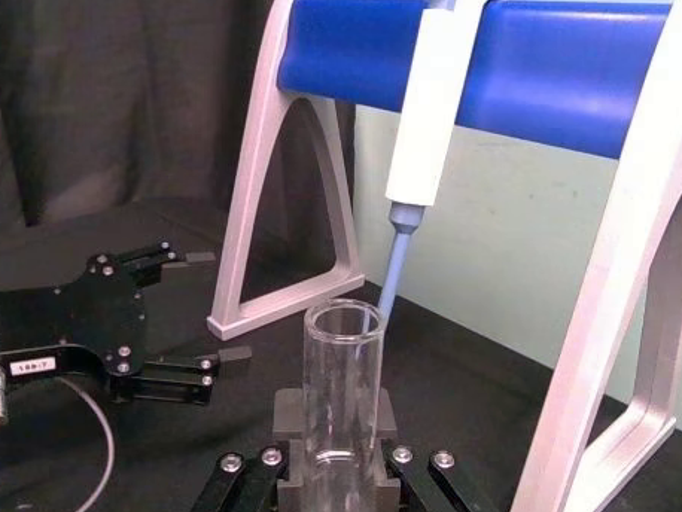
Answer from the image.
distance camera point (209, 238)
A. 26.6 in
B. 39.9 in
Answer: A. 26.6 in
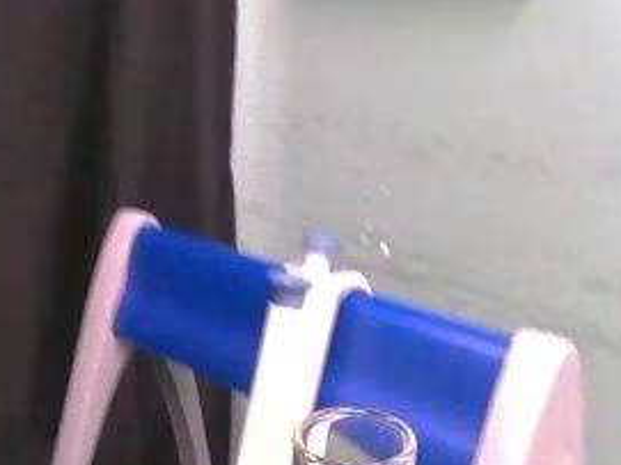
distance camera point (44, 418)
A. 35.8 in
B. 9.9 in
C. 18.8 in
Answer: A. 35.8 in
